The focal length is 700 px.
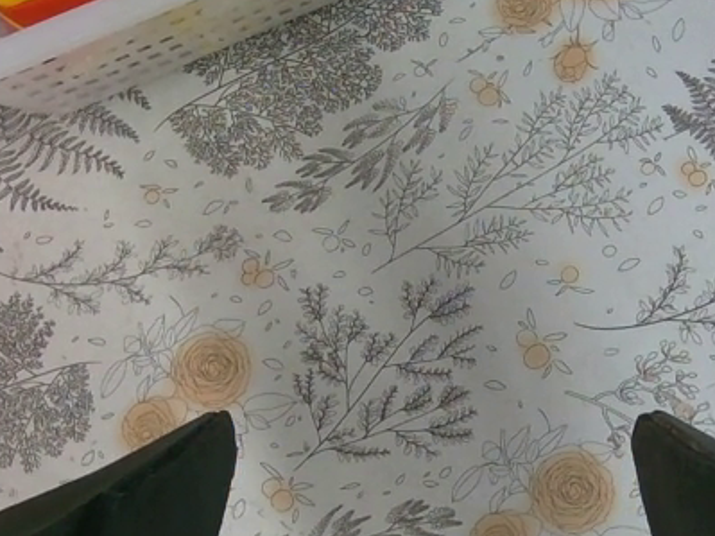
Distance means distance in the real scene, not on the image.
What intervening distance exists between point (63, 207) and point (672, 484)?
0.335 meters

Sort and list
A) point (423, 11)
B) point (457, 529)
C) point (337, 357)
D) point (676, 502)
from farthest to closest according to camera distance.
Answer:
point (423, 11) → point (337, 357) → point (457, 529) → point (676, 502)

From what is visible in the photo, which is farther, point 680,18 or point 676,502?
point 680,18

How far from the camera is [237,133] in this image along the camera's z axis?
0.368 m

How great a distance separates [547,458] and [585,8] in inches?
8.79

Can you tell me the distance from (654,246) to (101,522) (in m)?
0.295

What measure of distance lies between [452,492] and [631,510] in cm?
8.4

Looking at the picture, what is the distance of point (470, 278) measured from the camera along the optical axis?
0.336 m

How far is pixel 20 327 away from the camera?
36.6 cm

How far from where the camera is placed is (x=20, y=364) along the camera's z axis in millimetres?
363

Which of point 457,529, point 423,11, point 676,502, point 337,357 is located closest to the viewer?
point 676,502

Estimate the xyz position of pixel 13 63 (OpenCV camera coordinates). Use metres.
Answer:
(-0.122, -0.072, 0.273)

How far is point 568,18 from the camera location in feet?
1.160

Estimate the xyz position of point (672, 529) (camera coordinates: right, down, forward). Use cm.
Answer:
(5.7, 4.7, 11.7)

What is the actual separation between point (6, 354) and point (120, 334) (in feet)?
0.194

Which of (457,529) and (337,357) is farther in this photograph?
(337,357)

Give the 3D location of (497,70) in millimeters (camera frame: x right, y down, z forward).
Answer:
(70, -98, 354)

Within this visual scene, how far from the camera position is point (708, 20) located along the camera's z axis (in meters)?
0.342

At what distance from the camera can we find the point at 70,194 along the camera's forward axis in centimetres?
37.6

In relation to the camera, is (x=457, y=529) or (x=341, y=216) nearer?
(x=457, y=529)

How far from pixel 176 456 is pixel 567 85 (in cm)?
29.2

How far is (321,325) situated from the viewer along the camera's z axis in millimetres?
343

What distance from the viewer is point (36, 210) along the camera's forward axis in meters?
0.377
